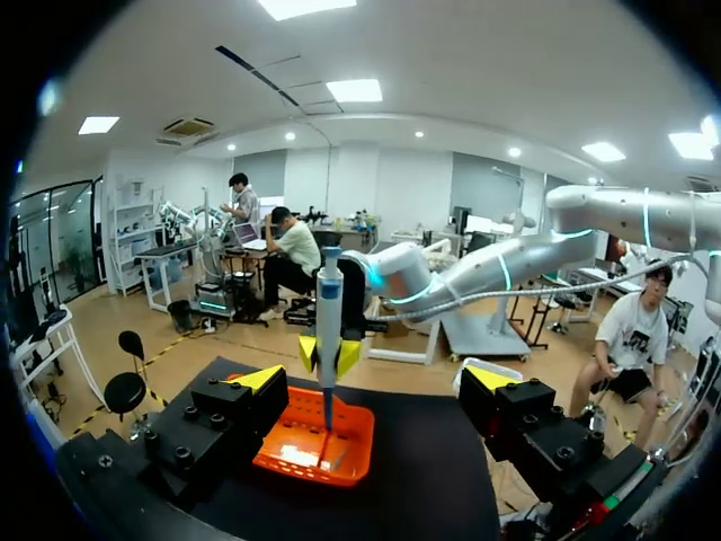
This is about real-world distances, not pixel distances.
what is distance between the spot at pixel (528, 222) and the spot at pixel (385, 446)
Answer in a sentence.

Between the spot at pixel (528, 222) and the spot at pixel (385, 446), the distance is 1.92 meters.

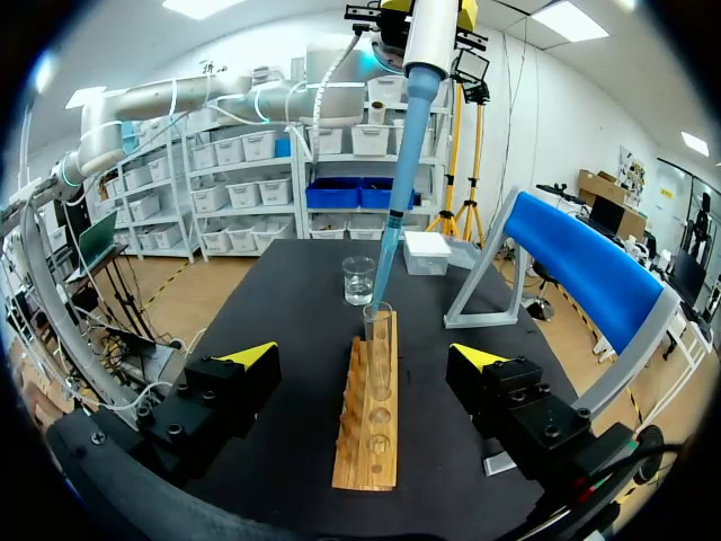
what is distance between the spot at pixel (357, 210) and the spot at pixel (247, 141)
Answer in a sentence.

Between the spot at pixel (357, 210) and the spot at pixel (247, 141), the distance is 1.08 meters.

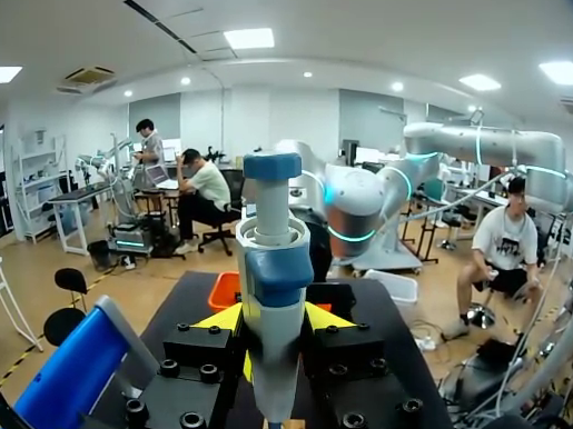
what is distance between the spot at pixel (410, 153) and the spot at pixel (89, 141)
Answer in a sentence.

Between the spot at pixel (410, 153) and the spot at pixel (89, 141), the distance is 5.84 meters.

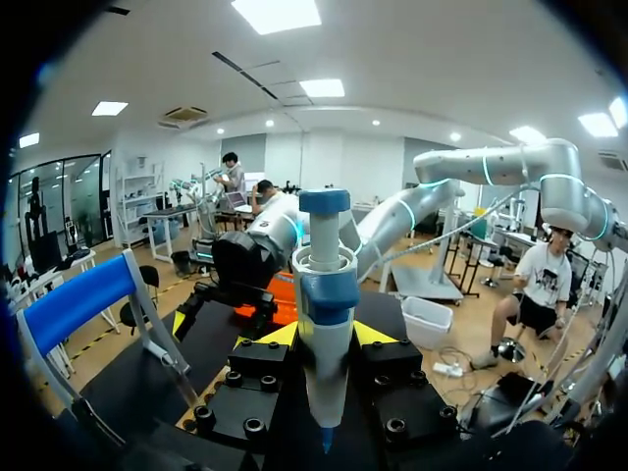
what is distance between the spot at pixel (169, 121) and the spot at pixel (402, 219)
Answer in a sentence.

Between the spot at pixel (169, 121) and the spot at pixel (402, 219), the distance is 4.82 meters.

